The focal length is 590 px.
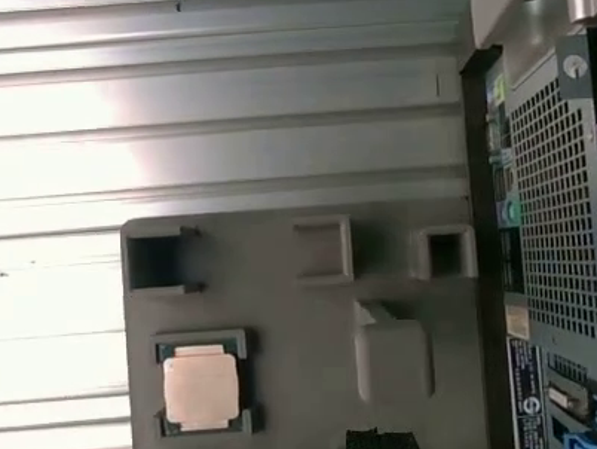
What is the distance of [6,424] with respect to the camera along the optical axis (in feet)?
1.23

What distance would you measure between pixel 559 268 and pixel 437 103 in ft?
0.49

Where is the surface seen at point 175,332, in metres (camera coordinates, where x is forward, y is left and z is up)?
(0.362, 0.074, -0.065)

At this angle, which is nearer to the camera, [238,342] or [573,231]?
[573,231]

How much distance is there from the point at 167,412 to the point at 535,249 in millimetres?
226

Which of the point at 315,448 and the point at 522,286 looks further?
the point at 315,448

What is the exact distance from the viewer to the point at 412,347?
219mm

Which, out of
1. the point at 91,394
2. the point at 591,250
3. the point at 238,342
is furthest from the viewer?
the point at 91,394

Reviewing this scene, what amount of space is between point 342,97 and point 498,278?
148 mm

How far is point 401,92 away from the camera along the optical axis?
1.213ft

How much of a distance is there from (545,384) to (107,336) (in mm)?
265

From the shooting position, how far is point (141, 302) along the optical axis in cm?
36.6

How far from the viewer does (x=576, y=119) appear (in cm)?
22.6

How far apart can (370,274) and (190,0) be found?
20.8 centimetres

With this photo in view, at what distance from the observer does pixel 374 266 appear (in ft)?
1.18

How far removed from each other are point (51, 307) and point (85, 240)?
0.152 feet

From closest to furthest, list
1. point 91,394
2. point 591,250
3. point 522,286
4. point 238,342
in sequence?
1. point 591,250
2. point 522,286
3. point 238,342
4. point 91,394

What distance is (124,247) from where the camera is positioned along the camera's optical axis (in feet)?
1.08

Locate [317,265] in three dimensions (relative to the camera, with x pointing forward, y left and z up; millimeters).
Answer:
(361, -12, -25)

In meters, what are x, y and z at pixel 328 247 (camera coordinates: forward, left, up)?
(0.361, -0.019, -0.014)

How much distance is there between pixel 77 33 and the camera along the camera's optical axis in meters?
0.39

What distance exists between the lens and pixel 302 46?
37.6cm

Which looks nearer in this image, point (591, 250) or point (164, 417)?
point (591, 250)
